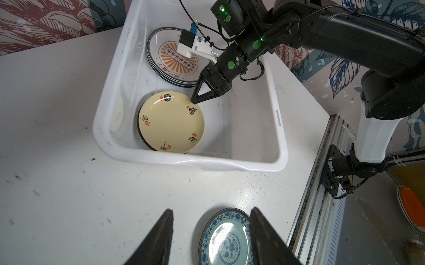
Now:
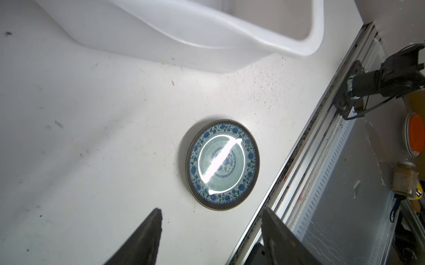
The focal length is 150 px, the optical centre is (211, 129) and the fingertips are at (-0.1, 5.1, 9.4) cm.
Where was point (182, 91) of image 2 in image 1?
[196, 185]
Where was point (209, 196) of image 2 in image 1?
out of view
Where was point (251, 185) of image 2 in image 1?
out of view
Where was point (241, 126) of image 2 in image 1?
[242, 213]
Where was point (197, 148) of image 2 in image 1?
[207, 236]
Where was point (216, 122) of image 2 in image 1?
[222, 210]
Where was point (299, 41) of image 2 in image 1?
[273, 164]
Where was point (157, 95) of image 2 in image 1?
[178, 191]
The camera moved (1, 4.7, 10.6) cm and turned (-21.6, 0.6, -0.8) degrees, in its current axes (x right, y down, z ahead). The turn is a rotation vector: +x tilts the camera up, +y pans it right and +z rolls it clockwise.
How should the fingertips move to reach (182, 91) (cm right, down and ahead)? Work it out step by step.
Match in image 1: (196, 185)
Lens distortion: small, but non-square pixels can throw off triangulation
Depth ≈ 25.8 cm
Right of the camera ≈ -4.9 cm
Down from the camera ≈ -6.1 cm
Offset = (right, down, depth) - fingertips = (-4.9, -6.1, 25.8) - (-0.1, 5.1, 9.4) = (-4.8, -11.2, 16.4) cm
Between the fingers? no
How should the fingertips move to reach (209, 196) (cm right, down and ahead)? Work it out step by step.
Match in image 1: out of view, so can't triangulate
Depth ≈ 26.2 cm
Right of the camera ≈ -0.4 cm
Down from the camera ≈ 11.1 cm
Offset = (right, down, depth) - fingertips = (-0.4, 11.1, 26.2) - (-0.1, 5.1, 9.4) = (-0.3, 6.0, 16.8) cm
Between the fingers? no
